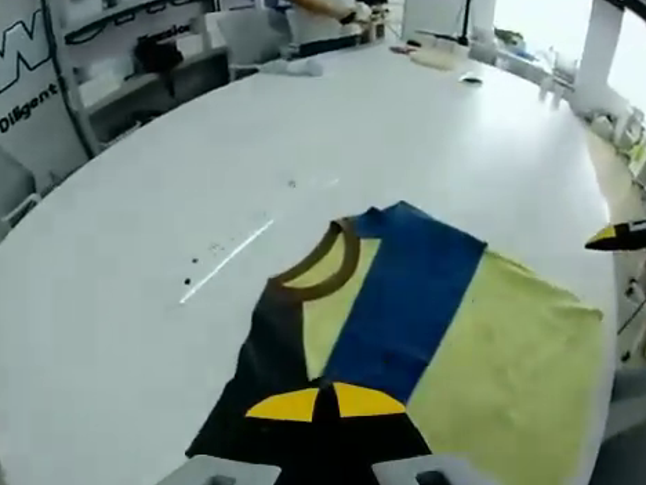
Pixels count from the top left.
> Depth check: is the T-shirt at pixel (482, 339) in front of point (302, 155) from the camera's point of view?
yes
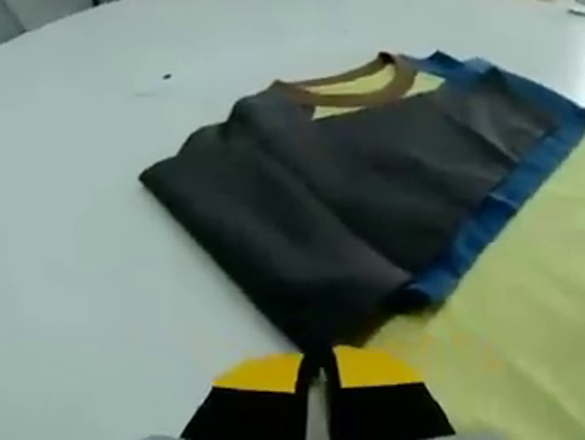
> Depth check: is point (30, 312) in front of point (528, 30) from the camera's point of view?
yes
